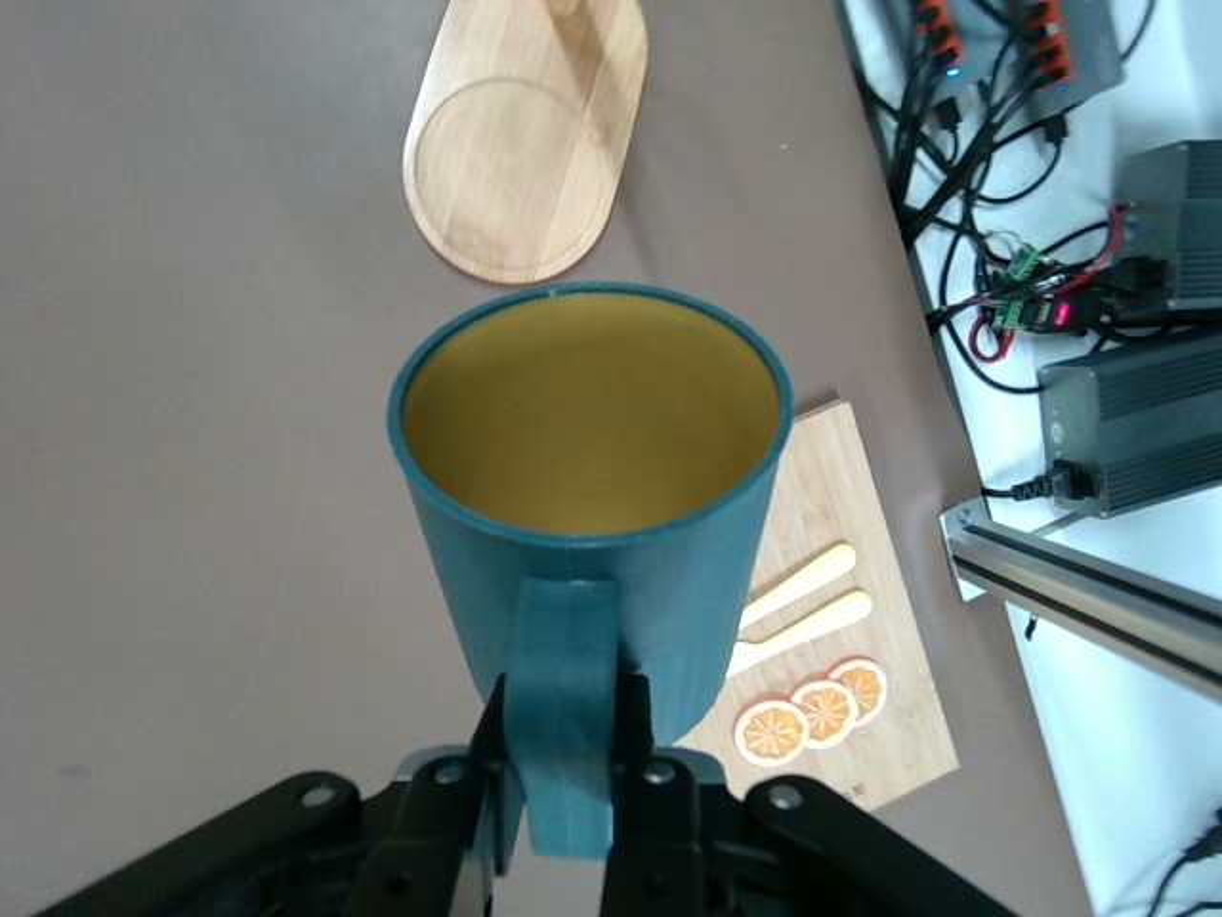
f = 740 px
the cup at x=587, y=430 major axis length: 4.5 inches
